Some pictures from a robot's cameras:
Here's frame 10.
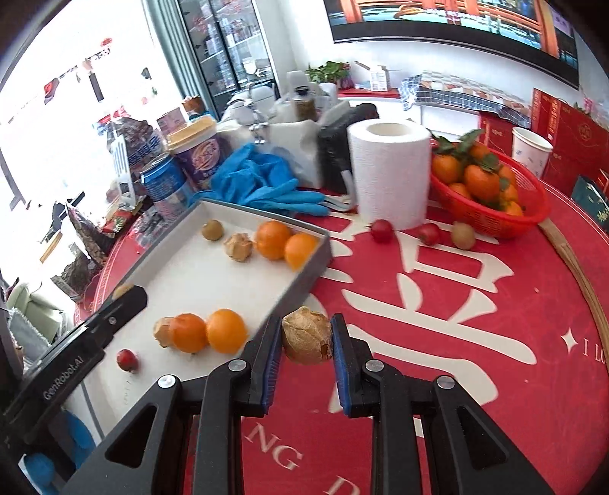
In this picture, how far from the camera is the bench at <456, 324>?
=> 15.3 cm.
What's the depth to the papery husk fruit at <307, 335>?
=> 10.0 cm.
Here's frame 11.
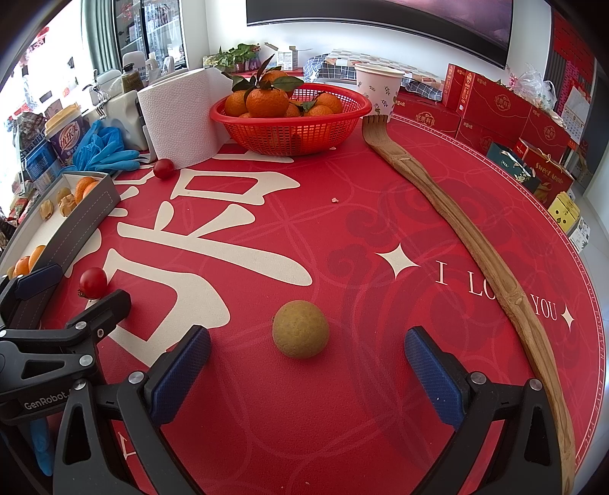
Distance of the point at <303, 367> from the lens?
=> 10.4 cm.
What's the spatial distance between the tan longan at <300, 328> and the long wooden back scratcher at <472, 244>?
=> 13.8 cm.
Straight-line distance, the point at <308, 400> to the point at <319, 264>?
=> 7.7 cm.
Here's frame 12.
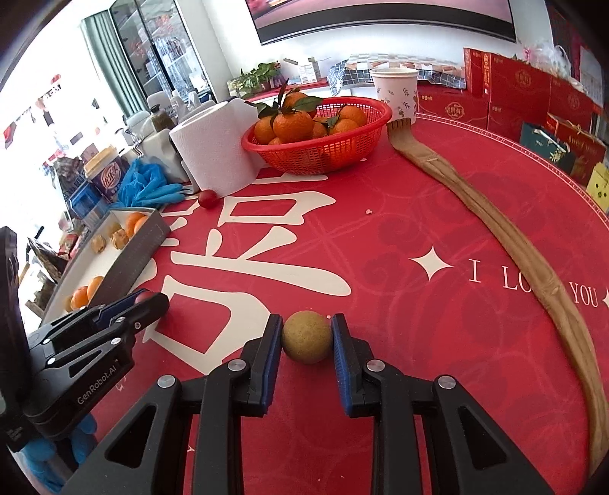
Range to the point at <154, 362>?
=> 14.0 cm.
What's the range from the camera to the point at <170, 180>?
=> 31.8 cm.
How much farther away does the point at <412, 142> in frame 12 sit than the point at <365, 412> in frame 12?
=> 16.0 cm.
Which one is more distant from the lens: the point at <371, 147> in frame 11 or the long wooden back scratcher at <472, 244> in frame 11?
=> The point at <371, 147> in frame 11.
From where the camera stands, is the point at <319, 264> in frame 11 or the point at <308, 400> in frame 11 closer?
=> The point at <308, 400> in frame 11.
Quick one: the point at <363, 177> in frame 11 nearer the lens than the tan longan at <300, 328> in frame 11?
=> No.
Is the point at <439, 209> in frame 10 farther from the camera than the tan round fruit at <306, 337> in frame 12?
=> Yes.
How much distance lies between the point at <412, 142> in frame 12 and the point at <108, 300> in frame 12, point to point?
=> 36.8 cm.
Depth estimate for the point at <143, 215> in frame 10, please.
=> 34.4 cm.
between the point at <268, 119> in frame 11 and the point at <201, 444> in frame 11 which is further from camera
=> The point at <268, 119> in frame 11.
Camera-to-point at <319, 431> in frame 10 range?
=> 12.8 cm.
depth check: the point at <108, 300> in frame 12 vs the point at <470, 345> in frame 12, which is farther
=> The point at <108, 300> in frame 12.
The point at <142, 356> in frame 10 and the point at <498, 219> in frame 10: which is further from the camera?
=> The point at <142, 356> in frame 10.
